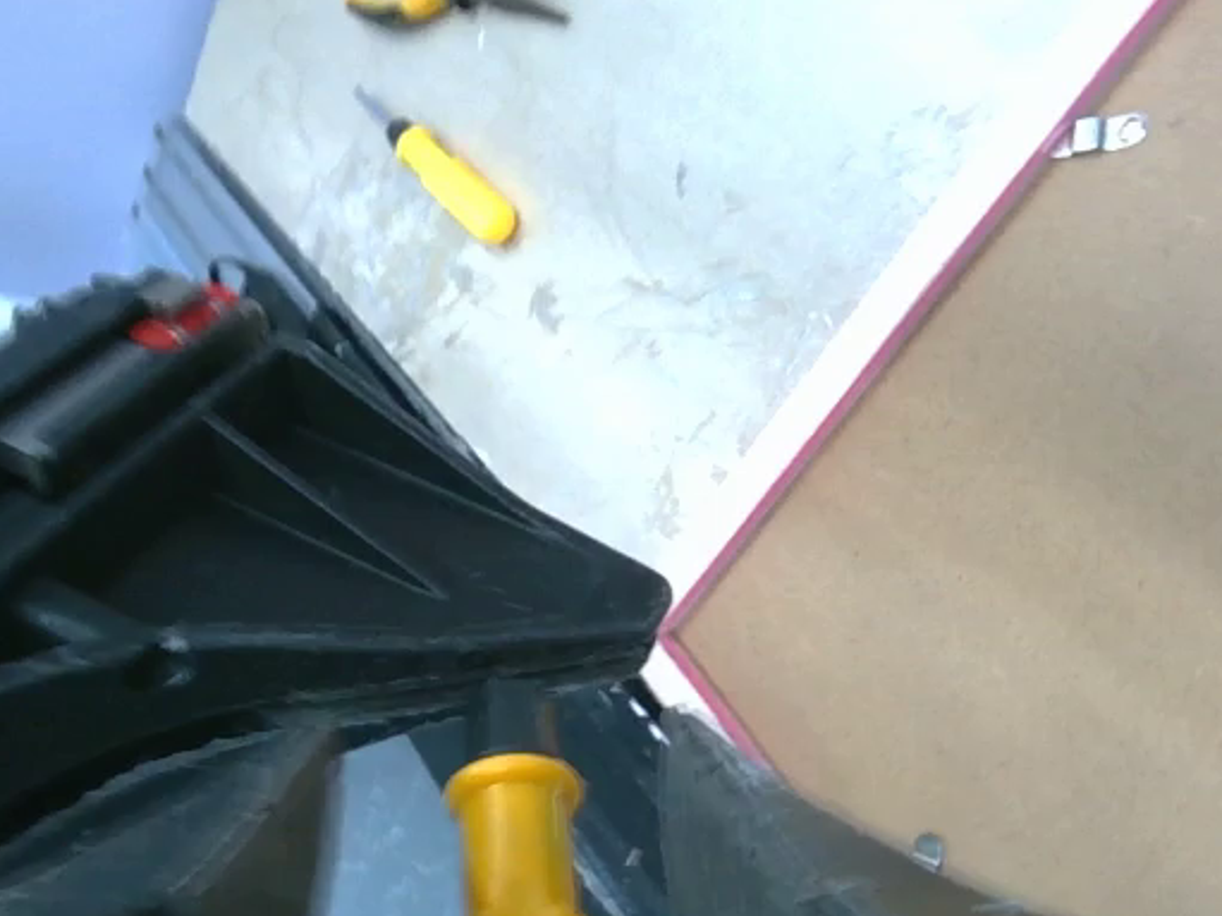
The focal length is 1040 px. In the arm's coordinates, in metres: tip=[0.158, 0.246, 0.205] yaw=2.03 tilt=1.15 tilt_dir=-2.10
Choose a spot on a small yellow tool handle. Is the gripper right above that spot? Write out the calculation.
Small yellow tool handle: at (512, 792)
Going straight down, the gripper lands at: (1052, 685)
Gap right in the picture ≈ 0.017 m, after correcting for the viewing angle (in raw pixels, the point is left of the landing spot)
Gap up in the picture ≈ -0.005 m
Picture right, in the arm's axes = (cos(yaw), sin(yaw)) = (cos(2.03), sin(2.03)) = (-0.443, 0.896)
Picture up, in the arm's axes = (-sin(yaw), cos(yaw)) = (-0.896, -0.443)
Move = gap right * picture right + gap up * picture up = 0.017 * (-0.443, 0.896) + (-0.005) * (-0.896, -0.443) = (-0.003, 0.017) m
New position = tip + move = (0.158, 0.246) + (-0.003, 0.017) = (0.155, 0.263) m
Distance to move = sqrt((-0.003)^2 + 0.017^2) = 0.017 m
Lined up (within 0.02 m)? 0.017 < 0.02, so yes
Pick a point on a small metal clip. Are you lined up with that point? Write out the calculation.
Small metal clip: at (1096, 135)
Going straight down, the gripper lands at: (1052, 685)
Gap right in the picture ≈ 0.018 m
Gap up in the picture ≈ 0.136 m
Picture right, in the arm's axes = (cos(yaw), sin(yaw)) = (cos(2.03), sin(2.03)) = (-0.443, 0.896)
Picture up, in the arm's axes = (-sin(yaw), cos(yaw)) = (-0.896, -0.443)
Move = gap right * picture right + gap up * picture up = 0.018 * (-0.443, 0.896) + 0.136 * (-0.896, -0.443) = (-0.130, -0.044) m
New position = tip + move = (0.158, 0.246) + (-0.130, -0.044) = (0.028, 0.202) m
Distance to move = sqrt((-0.130)^2 + (-0.044)^2) = 0.137 m
Lined up (within 0.02 m)? 0.137 >= 0.02, so no
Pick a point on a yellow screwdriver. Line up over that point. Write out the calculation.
Yellow screwdriver: at (462, 192)
Going straight down, the gripper lands at: (1052, 685)
Gap right in the picture ≈ -0.226 m
Gap up in the picture ≈ 0.195 m
Picture right, in the arm's axes = (cos(yaw), sin(yaw)) = (cos(2.03), sin(2.03)) = (-0.443, 0.896)
Picture up, in the arm's axes = (-sin(yaw), cos(yaw)) = (-0.896, -0.443)
Move = gap right * picture right + gap up * picture up = -0.226 * (-0.443, 0.896) + 0.195 * (-0.896, -0.443) = (-0.075, -0.289) m
New position = tip + move = (0.158, 0.246) + (-0.075, -0.289) = (0.083, -0.043) m
Distance to move = sqrt((-0.075)^2 + (-0.289)^2) = 0.299 m
Lined up already (within 0.02 m)? 0.299 >= 0.02, so no
